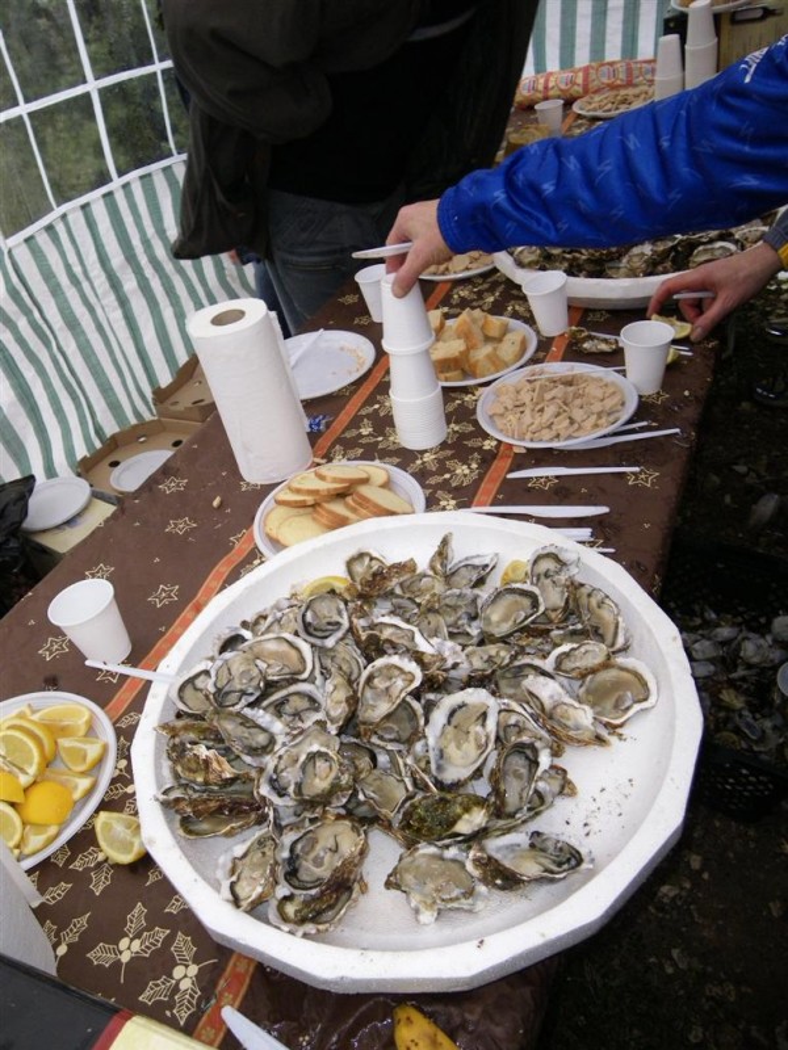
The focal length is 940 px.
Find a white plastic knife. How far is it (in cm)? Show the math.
Position in the image: (541, 511)
Edges: (462, 508), (607, 511)
Apparent span = √((607 − 462)² + (511 − 508)²) = 145 px
Actual span ≈ 17.2 cm
Depth = focal length × actual span ÷ apparent span = 940 × 17.2 ÷ 145 = 111.5 cm
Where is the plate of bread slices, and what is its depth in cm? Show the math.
Position in the image: (334, 502)
Edges: (254, 524), (415, 481)
Apparent span = √((415 − 254)² + (524 − 481)²) = 167 px
Actual span ≈ 20.4 cm
Depth = focal length × actual span ÷ apparent span = 940 × 20.4 ÷ 167 = 114.8 cm
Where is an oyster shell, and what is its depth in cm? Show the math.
Position in the image: (436, 881)
Edges: (393, 868), (485, 895)
Apparent span = √((485 − 393)² + (895 − 868)²) = 96 px
Actual span ≈ 7.9 cm
Depth = focal length × actual span ÷ apparent span = 940 × 7.9 ÷ 96 = 77.4 cm
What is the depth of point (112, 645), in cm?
105.3
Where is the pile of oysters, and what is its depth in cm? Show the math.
Position in the image: (398, 730)
Edges: (177, 824), (627, 639)
Apparent span = √((627 − 177)² + (824 − 639)²) = 487 px
Actual span ≈ 44.0 cm
Depth = focal length × actual span ÷ apparent span = 940 × 44.0 ÷ 487 = 84.9 cm
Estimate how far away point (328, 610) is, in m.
0.951
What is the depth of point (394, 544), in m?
1.045
